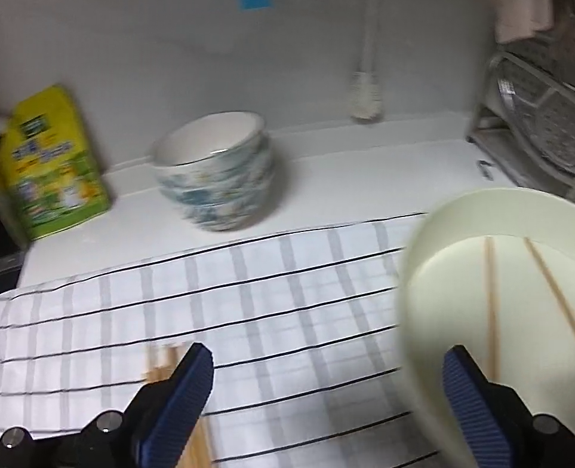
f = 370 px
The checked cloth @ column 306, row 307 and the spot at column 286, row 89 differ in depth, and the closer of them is the checked cloth @ column 306, row 307.
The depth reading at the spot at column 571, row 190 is 33.4 cm.
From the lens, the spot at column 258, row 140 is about 34.0 cm away.
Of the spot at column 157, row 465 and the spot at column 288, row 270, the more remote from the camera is the spot at column 288, row 270.
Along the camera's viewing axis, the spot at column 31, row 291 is 33.4 cm out.
